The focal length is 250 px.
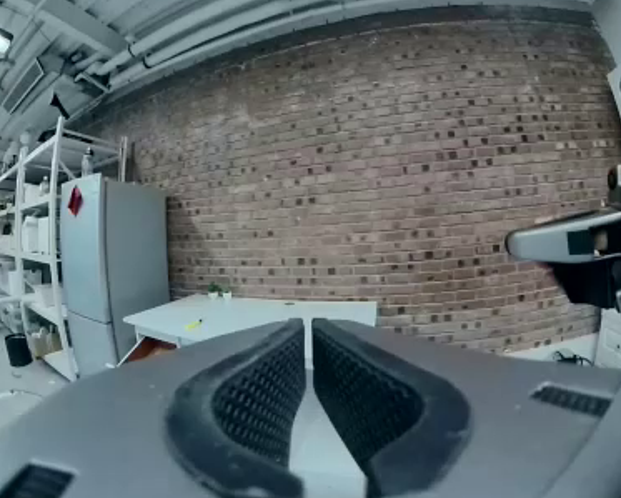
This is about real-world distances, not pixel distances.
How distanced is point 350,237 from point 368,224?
12.5cm

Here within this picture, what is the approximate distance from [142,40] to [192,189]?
114.3cm

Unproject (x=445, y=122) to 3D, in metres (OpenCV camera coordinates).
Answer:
(0.762, -0.676, 1.186)

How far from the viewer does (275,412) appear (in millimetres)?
92

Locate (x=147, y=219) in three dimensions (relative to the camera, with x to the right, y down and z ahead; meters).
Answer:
(-1.067, -0.164, 1.464)

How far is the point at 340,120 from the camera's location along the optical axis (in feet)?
4.356

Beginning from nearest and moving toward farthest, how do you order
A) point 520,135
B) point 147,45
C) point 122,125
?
point 520,135 → point 147,45 → point 122,125

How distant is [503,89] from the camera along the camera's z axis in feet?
3.509

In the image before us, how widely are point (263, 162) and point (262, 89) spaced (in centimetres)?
51.9

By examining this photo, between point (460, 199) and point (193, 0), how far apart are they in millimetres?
2297

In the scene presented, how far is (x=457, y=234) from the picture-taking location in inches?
49.13

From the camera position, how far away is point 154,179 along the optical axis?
1.718m

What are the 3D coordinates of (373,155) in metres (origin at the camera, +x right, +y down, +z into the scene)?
(0.357, -0.510, 1.307)

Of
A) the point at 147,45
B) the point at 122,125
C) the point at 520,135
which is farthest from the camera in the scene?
the point at 122,125

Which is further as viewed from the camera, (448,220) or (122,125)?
(122,125)

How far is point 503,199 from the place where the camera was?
3.809 ft

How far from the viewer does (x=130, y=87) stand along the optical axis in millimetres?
1733

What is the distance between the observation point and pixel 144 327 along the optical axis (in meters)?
1.067

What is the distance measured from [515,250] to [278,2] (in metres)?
1.741

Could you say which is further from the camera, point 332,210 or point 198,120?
point 198,120

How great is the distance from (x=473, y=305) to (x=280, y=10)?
205.9cm

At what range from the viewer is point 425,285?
131.8 centimetres

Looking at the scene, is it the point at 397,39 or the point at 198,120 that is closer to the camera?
the point at 397,39
